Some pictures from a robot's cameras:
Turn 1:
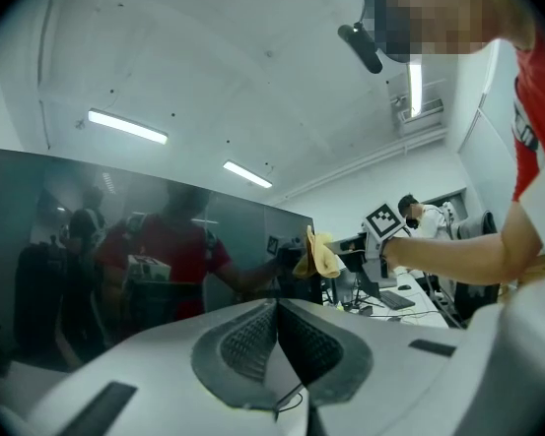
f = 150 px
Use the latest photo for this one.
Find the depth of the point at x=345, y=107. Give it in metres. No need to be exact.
2.1
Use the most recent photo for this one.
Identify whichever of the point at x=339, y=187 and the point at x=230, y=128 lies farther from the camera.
point at x=339, y=187
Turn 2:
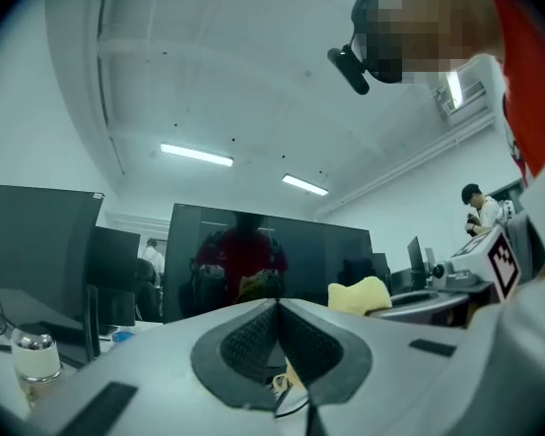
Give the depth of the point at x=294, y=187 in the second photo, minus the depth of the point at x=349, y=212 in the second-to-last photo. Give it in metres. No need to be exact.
1.0
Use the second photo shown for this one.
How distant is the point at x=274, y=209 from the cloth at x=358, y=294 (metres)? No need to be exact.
4.1
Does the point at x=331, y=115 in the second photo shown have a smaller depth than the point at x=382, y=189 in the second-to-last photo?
Yep.
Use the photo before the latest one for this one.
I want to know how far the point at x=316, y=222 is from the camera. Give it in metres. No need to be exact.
3.4
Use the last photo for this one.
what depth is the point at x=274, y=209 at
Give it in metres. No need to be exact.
4.2
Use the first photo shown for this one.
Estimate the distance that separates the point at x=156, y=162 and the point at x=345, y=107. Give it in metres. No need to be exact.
3.8
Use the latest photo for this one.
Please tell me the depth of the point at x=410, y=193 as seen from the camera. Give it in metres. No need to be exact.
2.4
